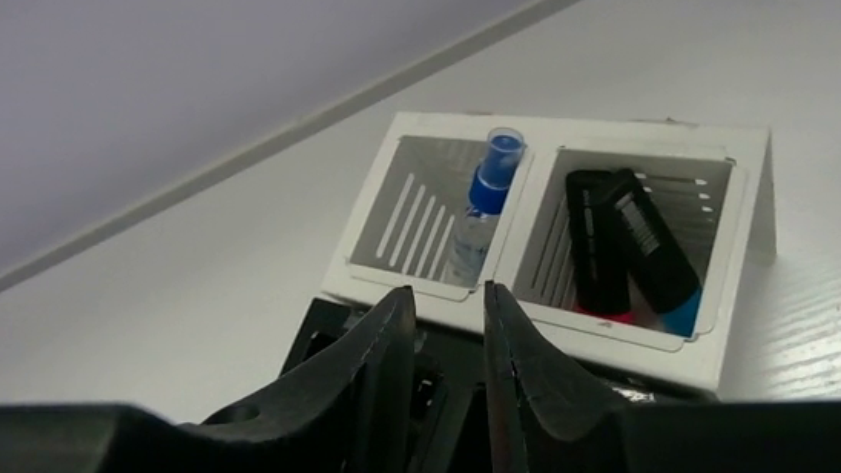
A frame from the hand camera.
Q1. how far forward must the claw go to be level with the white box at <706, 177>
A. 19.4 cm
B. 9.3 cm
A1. B. 9.3 cm

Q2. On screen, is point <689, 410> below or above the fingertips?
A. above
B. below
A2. B. below

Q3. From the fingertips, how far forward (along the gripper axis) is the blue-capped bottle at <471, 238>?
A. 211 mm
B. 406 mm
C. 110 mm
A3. C. 110 mm

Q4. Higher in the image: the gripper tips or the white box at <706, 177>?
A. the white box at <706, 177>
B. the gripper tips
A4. A. the white box at <706, 177>

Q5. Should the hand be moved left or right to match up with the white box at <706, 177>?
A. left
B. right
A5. B. right

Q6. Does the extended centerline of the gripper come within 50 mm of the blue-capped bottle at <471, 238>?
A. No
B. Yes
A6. A. No

